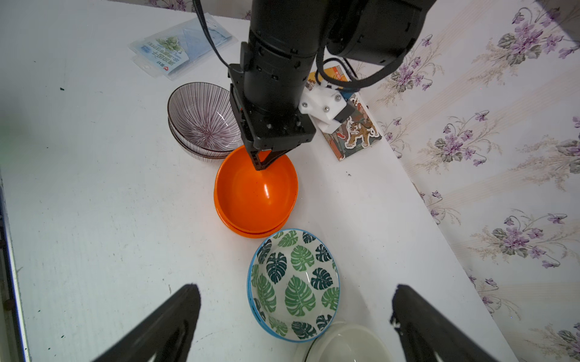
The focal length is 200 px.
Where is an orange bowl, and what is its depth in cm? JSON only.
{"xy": [254, 196], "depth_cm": 30.9}
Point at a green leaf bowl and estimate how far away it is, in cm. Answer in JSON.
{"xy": [293, 273], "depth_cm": 30.1}
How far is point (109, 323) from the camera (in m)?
0.219
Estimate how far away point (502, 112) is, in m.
0.423
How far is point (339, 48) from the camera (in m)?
0.163
